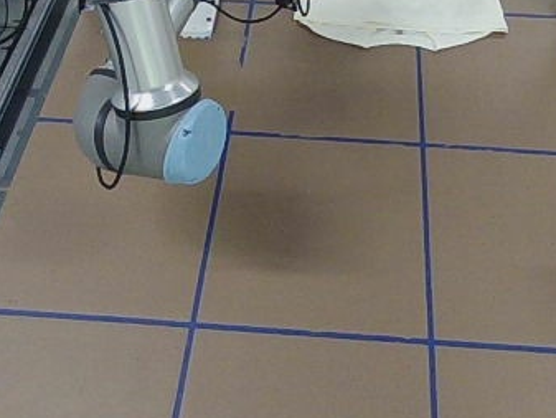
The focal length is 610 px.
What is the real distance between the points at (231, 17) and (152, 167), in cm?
73.0
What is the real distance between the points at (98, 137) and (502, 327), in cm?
71.3
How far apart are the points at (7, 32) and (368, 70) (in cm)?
173.9
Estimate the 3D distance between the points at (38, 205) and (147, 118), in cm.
51.8
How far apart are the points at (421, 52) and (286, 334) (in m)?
0.717
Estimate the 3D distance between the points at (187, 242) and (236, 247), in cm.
9.2
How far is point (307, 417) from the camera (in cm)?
94.0
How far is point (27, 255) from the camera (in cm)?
109.4
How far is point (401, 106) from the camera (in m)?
1.299
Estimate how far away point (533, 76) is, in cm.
134.8
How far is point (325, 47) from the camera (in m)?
1.395
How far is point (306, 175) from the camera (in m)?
1.192
